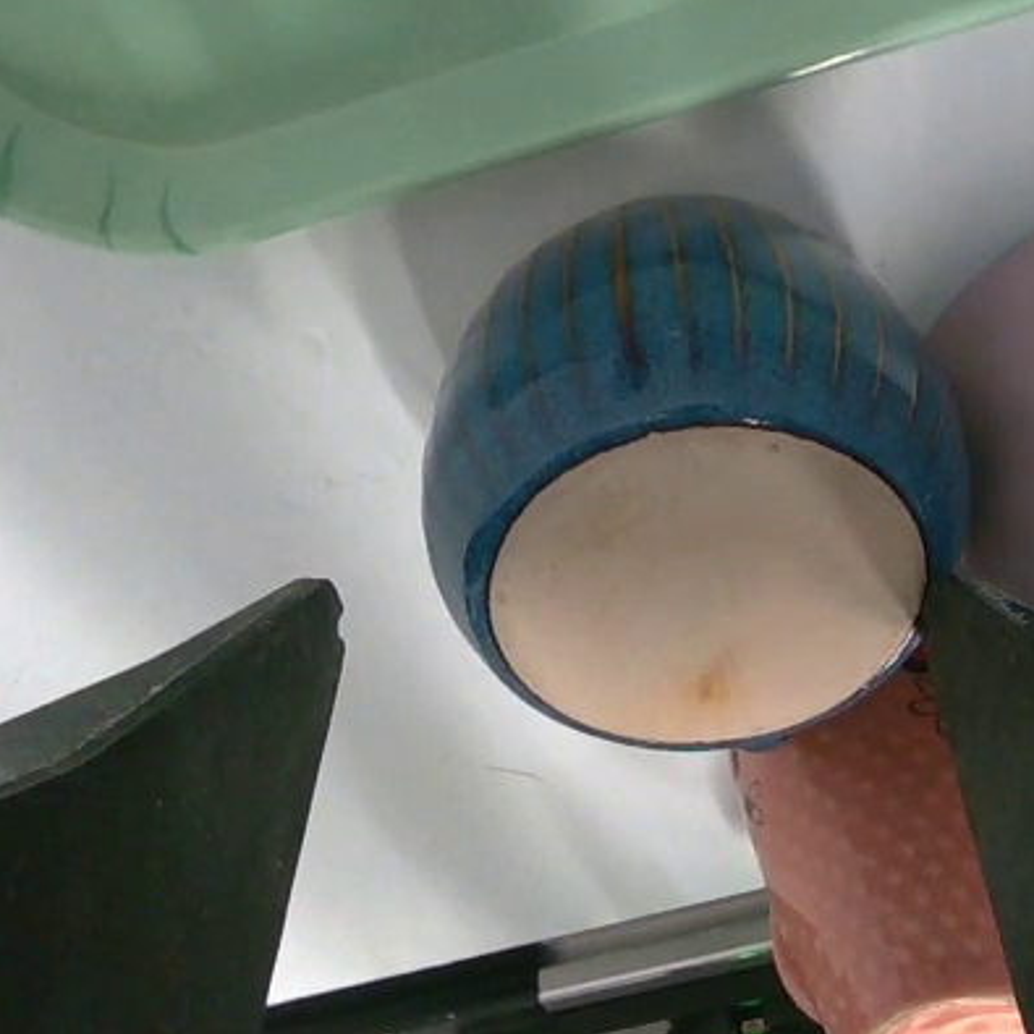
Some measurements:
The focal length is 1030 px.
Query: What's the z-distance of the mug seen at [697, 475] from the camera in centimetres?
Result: around 13.2 centimeters
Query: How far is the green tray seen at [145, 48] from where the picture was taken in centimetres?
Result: around 15.4 centimeters
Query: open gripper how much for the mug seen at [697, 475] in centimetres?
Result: around 7.4 centimeters
